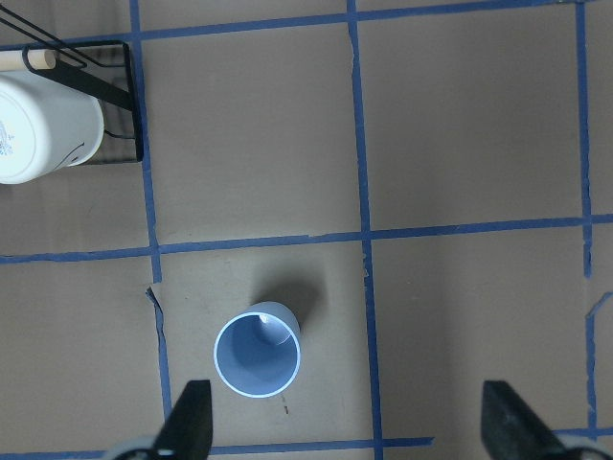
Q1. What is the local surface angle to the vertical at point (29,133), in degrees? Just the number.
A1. 71

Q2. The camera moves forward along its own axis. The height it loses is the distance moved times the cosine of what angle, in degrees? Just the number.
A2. 4

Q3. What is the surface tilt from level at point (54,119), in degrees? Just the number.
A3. 85

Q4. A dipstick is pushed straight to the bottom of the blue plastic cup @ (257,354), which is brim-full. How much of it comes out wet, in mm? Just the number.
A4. 104

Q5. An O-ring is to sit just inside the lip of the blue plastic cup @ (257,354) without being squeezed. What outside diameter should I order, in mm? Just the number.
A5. 73

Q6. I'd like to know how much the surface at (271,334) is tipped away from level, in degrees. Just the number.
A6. 1

